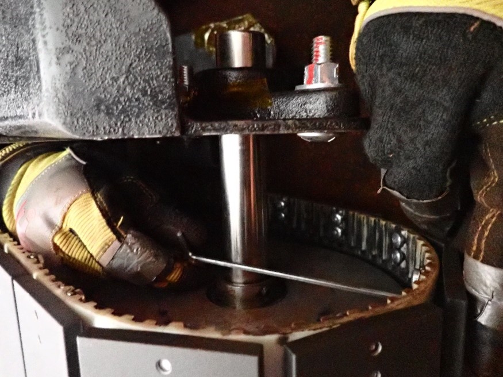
lens-to-vertical steel shaft at pixel (242, 192) distance (centimeters)	46.2
the point at (421, 153) depth (centimeters)	38.6
depth reading for the metal probe tool at pixel (280, 273) (centimeters)	46.1
the point at (411, 120) camera range (centimeters)	38.1
the point at (161, 89) z-depth (centimeters)	37.5
